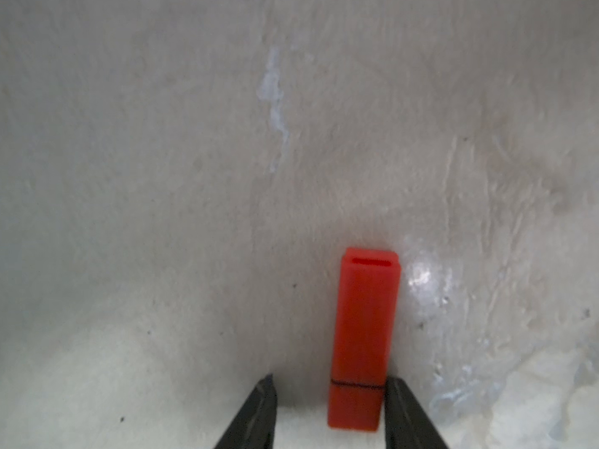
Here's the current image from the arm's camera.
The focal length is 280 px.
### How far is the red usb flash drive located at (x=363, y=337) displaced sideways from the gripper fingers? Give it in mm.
8 mm to the right

